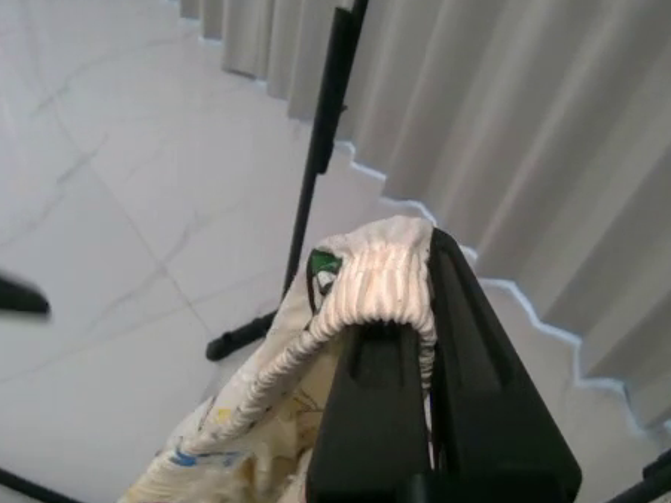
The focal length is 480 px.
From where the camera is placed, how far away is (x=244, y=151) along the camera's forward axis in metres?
1.647

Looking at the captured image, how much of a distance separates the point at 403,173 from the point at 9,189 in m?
1.107

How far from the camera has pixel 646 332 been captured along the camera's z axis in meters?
1.090

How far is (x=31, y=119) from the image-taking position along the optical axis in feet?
5.009

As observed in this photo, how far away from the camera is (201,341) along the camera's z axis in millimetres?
1109

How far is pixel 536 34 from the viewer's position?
43.14 inches

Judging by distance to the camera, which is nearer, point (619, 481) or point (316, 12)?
point (619, 481)

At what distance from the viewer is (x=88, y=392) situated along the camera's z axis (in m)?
0.974

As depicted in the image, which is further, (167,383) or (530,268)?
(530,268)

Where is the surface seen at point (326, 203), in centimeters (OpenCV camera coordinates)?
(-2.6, -15.4, 154.8)

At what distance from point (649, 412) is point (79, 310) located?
1375mm

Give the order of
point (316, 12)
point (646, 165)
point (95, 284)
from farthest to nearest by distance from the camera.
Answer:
point (316, 12) → point (95, 284) → point (646, 165)

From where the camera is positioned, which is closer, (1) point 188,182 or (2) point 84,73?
(1) point 188,182

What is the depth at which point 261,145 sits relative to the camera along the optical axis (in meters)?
1.684

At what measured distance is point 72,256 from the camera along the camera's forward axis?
1.195m

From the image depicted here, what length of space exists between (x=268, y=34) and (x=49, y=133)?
2.734 feet

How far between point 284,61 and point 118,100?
1.971 ft

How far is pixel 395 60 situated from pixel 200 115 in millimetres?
725

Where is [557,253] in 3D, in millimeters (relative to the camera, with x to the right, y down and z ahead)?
(601, 6, 1257)

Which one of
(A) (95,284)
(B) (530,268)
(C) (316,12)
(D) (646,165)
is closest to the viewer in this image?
(D) (646,165)

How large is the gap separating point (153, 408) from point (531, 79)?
44.53 inches

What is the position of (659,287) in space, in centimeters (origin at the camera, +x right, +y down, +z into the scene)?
(74.4, 8.4, 104.2)

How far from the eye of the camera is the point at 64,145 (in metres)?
1.479
